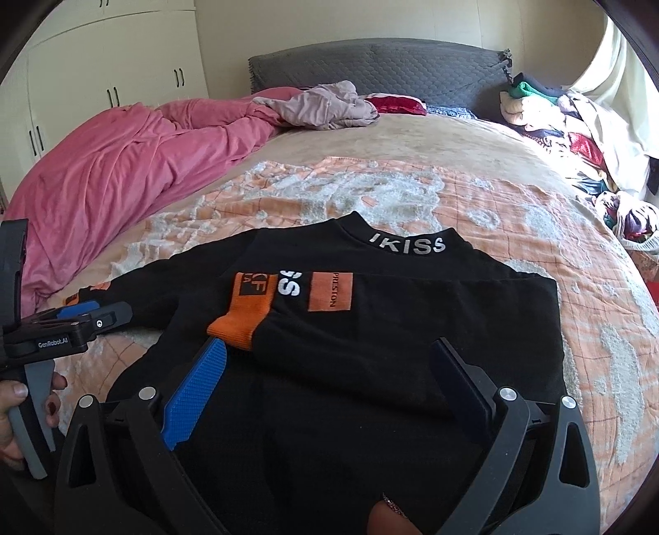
Input: Which is farther away in this picture, pixel (210, 148) or pixel (485, 97)?
Output: Pixel (485, 97) lies farther out.
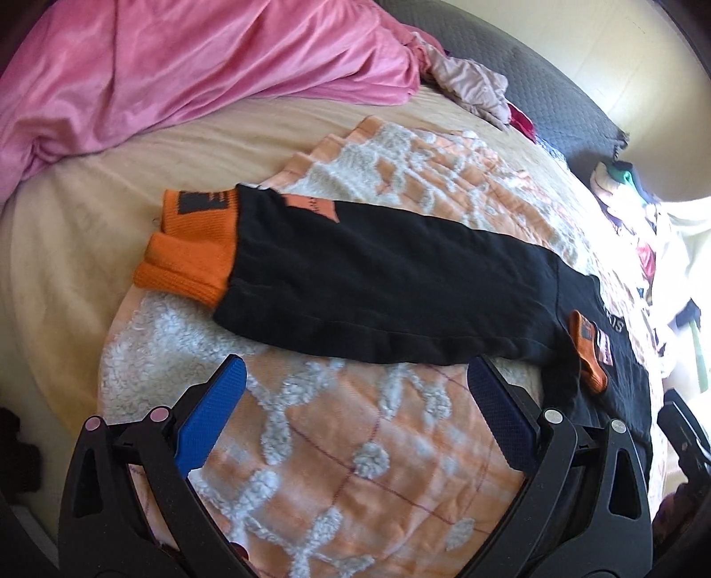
Input: Which is farther away in this picture, pixel (402, 207) or pixel (459, 334)?
Output: Pixel (402, 207) lies farther out.
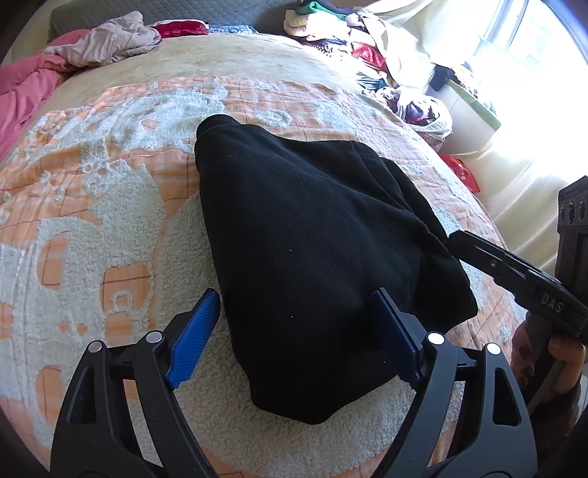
Input: Which is farther away in this picture, pixel (472, 165) or pixel (378, 377)?
Output: Pixel (472, 165) lies farther out.
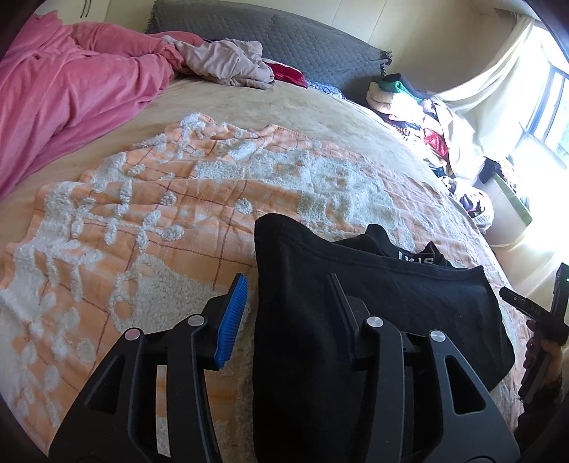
Input: Which is farther away in this picture, pixel (252, 190) or pixel (314, 93)?
Output: Pixel (314, 93) lies farther out.
